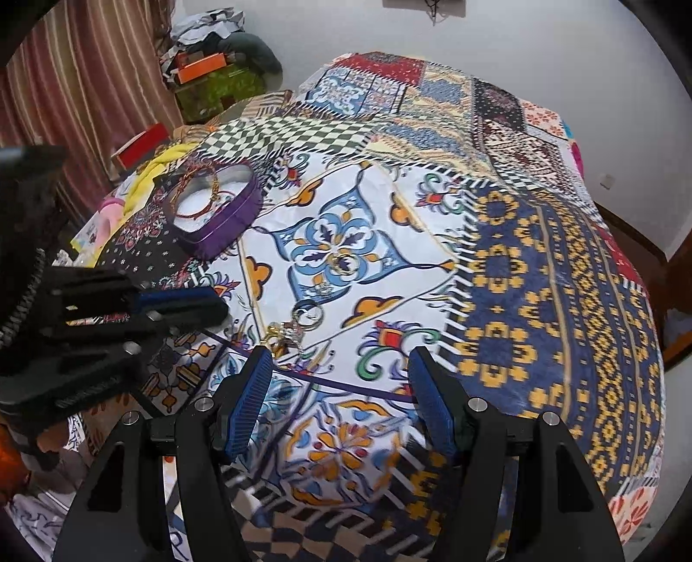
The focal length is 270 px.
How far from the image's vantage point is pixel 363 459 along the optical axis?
9.2cm

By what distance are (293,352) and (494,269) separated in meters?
0.14

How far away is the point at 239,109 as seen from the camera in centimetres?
93.0

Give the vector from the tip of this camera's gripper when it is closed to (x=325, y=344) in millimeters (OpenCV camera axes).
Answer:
(-8, -1, 29)

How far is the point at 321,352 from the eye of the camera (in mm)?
154

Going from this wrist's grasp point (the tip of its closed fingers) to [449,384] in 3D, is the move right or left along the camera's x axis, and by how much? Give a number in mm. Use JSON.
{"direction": "right", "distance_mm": 39}

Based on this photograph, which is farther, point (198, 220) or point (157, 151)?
point (157, 151)

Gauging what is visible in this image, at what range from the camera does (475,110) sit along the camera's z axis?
46.3 cm

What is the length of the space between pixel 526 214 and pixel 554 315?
0.319ft

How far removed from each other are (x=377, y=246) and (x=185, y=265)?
0.17 metres

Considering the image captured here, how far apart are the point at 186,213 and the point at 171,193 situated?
0.04m

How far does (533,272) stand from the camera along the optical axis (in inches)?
5.51

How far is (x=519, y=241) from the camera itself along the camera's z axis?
6.22 inches

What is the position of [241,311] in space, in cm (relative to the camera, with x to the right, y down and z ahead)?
(-6.8, 1.9, 18.3)

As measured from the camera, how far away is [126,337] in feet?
0.28

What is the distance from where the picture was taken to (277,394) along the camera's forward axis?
140mm

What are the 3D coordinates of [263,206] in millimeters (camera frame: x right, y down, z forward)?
(-73, -77, 248)

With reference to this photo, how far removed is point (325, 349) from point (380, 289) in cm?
5.7

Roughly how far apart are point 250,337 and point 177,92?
1.85 metres

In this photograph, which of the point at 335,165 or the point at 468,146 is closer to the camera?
the point at 335,165

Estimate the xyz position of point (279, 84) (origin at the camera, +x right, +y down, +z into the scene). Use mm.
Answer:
(-386, -1351, 1391)

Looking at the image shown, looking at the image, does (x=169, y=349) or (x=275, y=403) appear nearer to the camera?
(x=275, y=403)

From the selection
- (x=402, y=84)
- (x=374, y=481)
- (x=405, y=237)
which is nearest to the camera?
(x=374, y=481)

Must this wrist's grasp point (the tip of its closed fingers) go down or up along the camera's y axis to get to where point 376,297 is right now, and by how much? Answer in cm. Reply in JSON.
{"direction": "up", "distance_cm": 2.9}

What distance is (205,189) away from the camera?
24.3 cm

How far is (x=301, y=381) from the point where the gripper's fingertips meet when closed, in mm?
31

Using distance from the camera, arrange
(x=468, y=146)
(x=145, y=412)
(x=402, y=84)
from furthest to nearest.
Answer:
1. (x=402, y=84)
2. (x=468, y=146)
3. (x=145, y=412)
